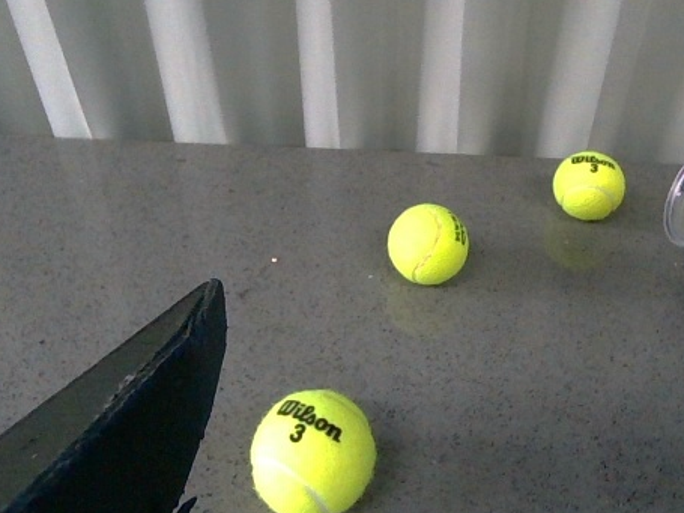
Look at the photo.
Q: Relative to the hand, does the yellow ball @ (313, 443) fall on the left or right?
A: left
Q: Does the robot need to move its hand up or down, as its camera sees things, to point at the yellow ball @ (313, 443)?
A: down
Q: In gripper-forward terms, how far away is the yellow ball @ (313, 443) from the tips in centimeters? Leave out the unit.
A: 12.4
